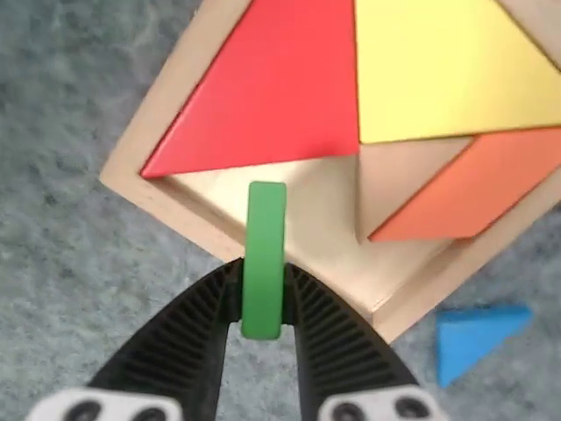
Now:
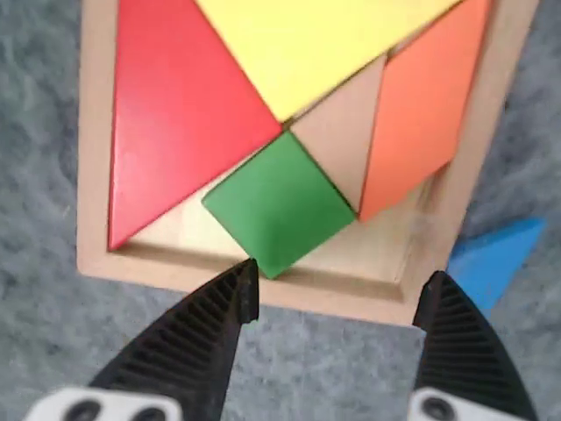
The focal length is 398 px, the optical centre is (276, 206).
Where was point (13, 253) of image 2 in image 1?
[65, 175]
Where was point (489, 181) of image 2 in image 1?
[516, 263]
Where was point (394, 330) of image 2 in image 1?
hidden
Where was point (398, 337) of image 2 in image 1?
hidden
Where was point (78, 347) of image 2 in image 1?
[93, 279]
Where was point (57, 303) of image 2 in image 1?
[90, 233]
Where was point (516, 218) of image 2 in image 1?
[521, 299]
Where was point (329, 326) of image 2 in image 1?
hidden
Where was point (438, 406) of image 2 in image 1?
on the gripper
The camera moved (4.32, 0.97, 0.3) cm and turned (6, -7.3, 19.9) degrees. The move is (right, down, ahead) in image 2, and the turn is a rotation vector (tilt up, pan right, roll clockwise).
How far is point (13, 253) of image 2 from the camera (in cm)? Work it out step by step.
In image 1: (65, 175)
Lens distortion: small
Without the rotation = (65, 175) rotated by (-6, 7.3, -19.9) degrees = (133, 278)
Parallax in x = 133 - 13 = 120 px
Pixels from centre = 133 - 276 = -143 px
Depth = (focal length · move right - pixels from centre · move ahead) / parallax = (398 · 4.32 - (-143) · 0.3) / 120 = (1719.36 - (-42.9)) / 120 = 1762.26 / 120 = 14.7 cm
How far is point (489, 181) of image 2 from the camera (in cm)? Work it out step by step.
In image 1: (516, 263)
Lens distortion: small
Without the rotation = (516, 263) rotated by (-6, 7.3, -19.9) degrees = (607, 209)
Parallax in x = 607 - 489 = 118 px
Pixels from centre = 607 - 276 = 331 px
Depth = (focal length · move right - pixels from centre · move ahead) / parallax = (398 · 4.32 - 331 · 0.3) / 118 = (1719.36 - 99.3) / 118 = 1620.06 / 118 = 13.7 cm
